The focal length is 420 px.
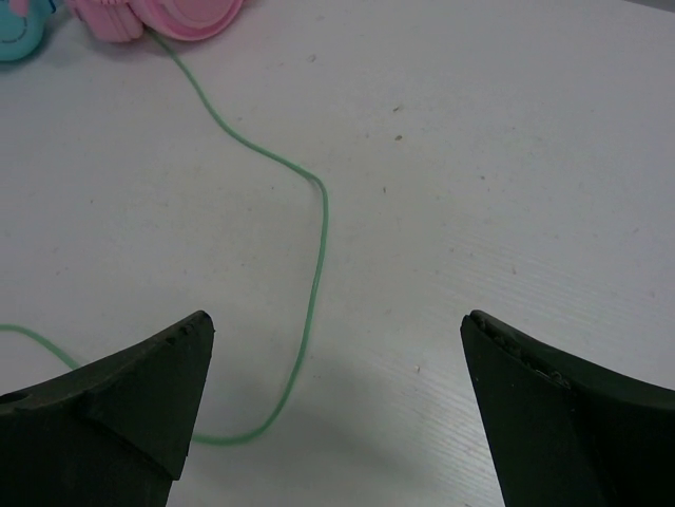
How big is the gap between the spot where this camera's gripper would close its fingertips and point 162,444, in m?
0.067

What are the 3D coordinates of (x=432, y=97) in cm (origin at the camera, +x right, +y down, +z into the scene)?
(7.3, -12.8, 33.5)

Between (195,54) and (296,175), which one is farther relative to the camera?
(195,54)

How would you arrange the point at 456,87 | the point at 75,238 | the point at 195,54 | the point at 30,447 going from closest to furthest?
the point at 30,447
the point at 75,238
the point at 456,87
the point at 195,54

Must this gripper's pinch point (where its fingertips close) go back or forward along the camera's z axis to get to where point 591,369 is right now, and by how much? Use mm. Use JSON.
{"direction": "back", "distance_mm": 59}

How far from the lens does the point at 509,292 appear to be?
10.93 inches

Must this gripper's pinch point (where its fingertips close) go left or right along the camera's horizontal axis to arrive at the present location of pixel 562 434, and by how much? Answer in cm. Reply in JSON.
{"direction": "right", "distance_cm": 4.6}

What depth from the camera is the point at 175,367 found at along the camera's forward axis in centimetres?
11.4

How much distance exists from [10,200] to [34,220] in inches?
1.19

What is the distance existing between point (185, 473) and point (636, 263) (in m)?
0.323

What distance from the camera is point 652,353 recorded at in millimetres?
259

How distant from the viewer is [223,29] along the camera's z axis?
366 mm

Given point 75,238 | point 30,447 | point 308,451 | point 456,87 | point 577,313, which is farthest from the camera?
point 456,87

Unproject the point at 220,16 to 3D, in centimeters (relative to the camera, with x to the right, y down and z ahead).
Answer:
(-10.5, -20.7, 35.4)

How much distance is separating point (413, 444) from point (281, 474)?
82 mm

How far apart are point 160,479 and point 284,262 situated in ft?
0.642

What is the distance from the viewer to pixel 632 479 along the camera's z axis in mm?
64

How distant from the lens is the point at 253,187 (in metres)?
0.315

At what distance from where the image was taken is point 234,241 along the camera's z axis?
0.986 ft

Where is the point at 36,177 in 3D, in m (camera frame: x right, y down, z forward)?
(-0.245, -0.063, 0.328)

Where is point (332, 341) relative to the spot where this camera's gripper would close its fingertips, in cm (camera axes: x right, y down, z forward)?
(-0.5, 3.3, 12.4)

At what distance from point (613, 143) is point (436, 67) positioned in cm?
15.0

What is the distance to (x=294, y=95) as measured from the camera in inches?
13.49

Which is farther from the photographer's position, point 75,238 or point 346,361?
point 75,238

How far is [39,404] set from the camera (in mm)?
69

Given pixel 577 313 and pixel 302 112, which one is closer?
pixel 577 313

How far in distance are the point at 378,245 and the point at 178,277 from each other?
0.469ft
